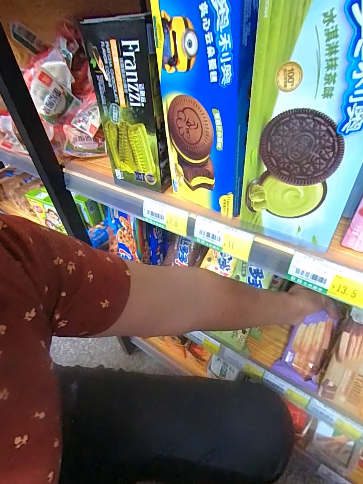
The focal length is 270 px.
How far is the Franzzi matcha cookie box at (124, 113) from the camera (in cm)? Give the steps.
Endpoints: (119, 15), (141, 186)
Actual size ≈ 22.4 cm
Apparent size = √((141 − 119)² + (186 − 15)²) = 172 px
Distance from the camera = focal length × actual size / apparent size = 270 × 22.4 / 172 = 35.2 cm
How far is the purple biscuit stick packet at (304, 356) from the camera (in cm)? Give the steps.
Endpoints: (328, 315), (293, 381)
Actual size ≈ 13.3 cm
Apparent size = √((328 − 293)² + (381 − 315)²) = 75 px
Distance from the camera = focal length × actual size / apparent size = 270 × 13.3 / 75 = 47.9 cm
